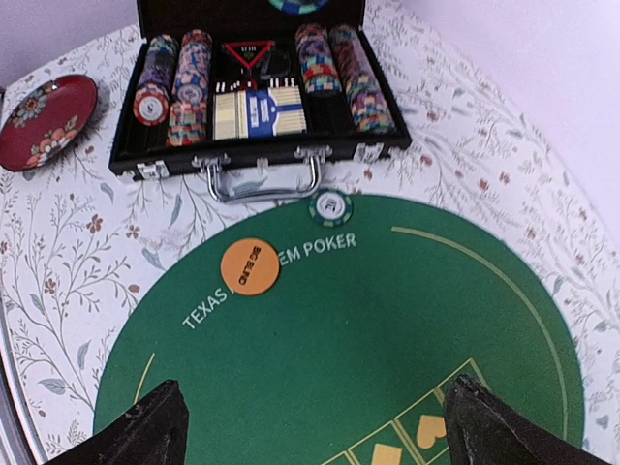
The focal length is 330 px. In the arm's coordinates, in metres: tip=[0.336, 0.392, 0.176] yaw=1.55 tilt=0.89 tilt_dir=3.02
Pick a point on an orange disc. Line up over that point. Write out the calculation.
Orange disc: at (251, 266)
Where the gripper would land: (291, 386)
Error right in the image ~ -0.034 m
Error up in the image ~ 0.096 m
Image right, in the arm's axes = (cos(yaw), sin(yaw)) = (cos(1.55), sin(1.55)) = (0.021, 1.000)
Image up, in the arm's axes = (-sin(yaw), cos(yaw)) = (-1.000, 0.021)
Move = error right * image right + error up * image up = -0.034 * (0.021, 1.000) + 0.096 * (-1.000, 0.021) = (-0.097, -0.032) m
Goal = tip + move = (0.336, 0.392) + (-0.097, -0.032) = (0.239, 0.360) m
Distance to move = sqrt((-0.097)**2 + (-0.032)**2) = 0.102 m
Lined up before the move (within 0.02 m)? 0.102 >= 0.02, so no
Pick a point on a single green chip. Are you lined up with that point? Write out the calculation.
Single green chip: at (331, 206)
Where the gripper would land: (291, 386)
Error right in the image ~ 0.036 m
Error up in the image ~ 0.156 m
Image right, in the arm's axes = (cos(yaw), sin(yaw)) = (cos(1.55), sin(1.55)) = (0.021, 1.000)
Image up, in the arm's axes = (-sin(yaw), cos(yaw)) = (-1.000, 0.021)
Move = error right * image right + error up * image up = 0.036 * (0.021, 1.000) + 0.156 * (-1.000, 0.021) = (-0.155, 0.039) m
Goal = tip + move = (0.336, 0.392) + (-0.155, 0.039) = (0.181, 0.431) m
Distance to move = sqrt((-0.155)**2 + 0.039**2) = 0.160 m
Lined up (within 0.02 m)? 0.160 >= 0.02, so no
